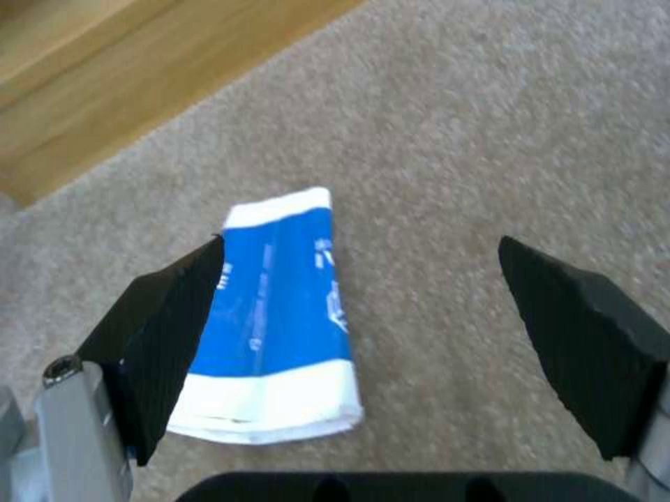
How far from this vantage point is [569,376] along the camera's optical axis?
3.56 inches

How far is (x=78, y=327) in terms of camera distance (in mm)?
299

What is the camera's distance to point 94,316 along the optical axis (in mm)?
301

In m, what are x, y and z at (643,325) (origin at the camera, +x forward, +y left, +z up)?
(0.076, -0.069, -0.013)

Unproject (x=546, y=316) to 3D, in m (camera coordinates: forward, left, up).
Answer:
(0.098, -0.061, -0.014)

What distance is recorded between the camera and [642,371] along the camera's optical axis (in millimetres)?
71

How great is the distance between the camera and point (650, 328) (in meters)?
0.076

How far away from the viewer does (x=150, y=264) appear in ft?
1.010

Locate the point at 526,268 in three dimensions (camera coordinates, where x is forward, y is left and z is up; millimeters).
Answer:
(107, -60, -4)

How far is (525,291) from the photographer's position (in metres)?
0.108

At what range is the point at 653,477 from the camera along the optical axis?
0.070 metres

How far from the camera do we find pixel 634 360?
0.072 m
